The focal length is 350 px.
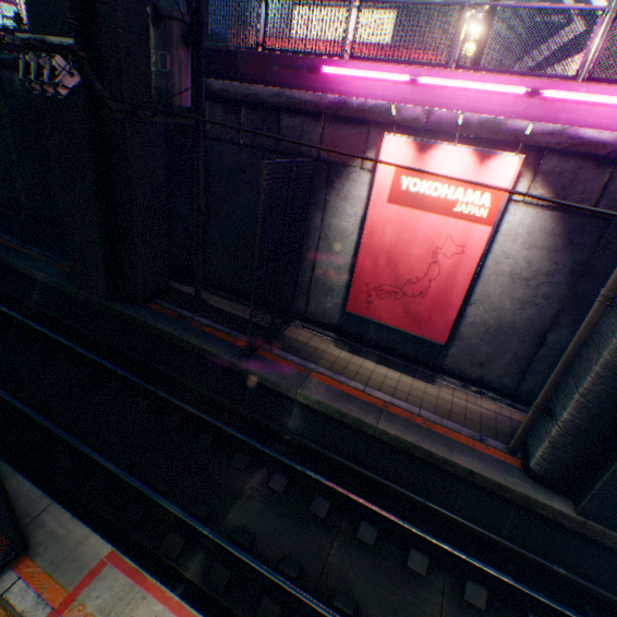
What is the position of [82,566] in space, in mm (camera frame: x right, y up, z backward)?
(-3072, -3497, -4713)

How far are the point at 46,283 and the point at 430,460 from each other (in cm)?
1292

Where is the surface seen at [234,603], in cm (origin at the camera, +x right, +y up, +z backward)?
(-119, -474, -564)

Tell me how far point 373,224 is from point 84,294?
29.9 ft

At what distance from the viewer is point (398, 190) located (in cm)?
777

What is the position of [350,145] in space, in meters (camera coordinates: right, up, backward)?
(1.02, 3.96, -8.44)

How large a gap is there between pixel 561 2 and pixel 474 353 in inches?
676

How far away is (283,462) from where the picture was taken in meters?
7.77

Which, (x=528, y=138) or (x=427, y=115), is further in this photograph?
(x=427, y=115)

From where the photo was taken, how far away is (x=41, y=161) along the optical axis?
13.6 metres

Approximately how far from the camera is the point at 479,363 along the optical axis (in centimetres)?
917

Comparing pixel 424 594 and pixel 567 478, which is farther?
pixel 567 478

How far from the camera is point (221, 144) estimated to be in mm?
9918

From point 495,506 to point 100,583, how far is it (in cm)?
709

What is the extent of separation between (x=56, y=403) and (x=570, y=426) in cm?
1117

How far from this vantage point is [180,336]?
960cm

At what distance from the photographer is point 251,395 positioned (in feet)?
29.8

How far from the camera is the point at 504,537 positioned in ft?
23.2

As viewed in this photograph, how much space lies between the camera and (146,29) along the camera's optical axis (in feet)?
26.3

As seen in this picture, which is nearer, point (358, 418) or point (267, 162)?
point (267, 162)

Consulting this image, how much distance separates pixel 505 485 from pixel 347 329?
17.2 ft

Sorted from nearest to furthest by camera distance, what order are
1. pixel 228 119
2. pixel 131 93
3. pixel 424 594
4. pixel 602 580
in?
1. pixel 424 594
2. pixel 602 580
3. pixel 131 93
4. pixel 228 119

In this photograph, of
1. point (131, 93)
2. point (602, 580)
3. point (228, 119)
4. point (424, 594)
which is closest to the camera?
point (424, 594)
